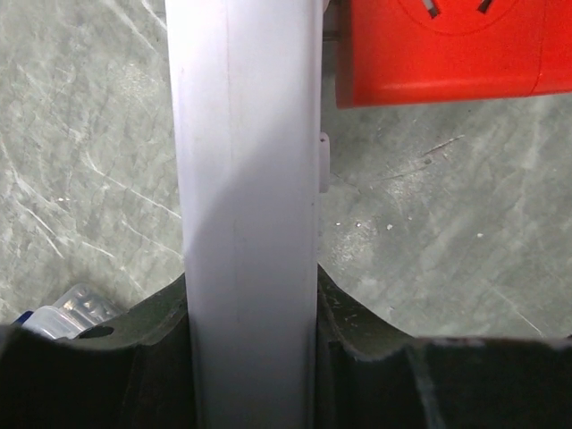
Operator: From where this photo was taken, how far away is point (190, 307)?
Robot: 8.8 centimetres
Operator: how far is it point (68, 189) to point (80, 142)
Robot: 3.0 centimetres
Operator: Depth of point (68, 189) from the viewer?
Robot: 21.3 centimetres
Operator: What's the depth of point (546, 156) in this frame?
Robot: 17.5 centimetres
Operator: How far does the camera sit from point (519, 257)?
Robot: 19.6 centimetres
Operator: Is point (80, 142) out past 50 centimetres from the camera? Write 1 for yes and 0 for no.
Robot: 0
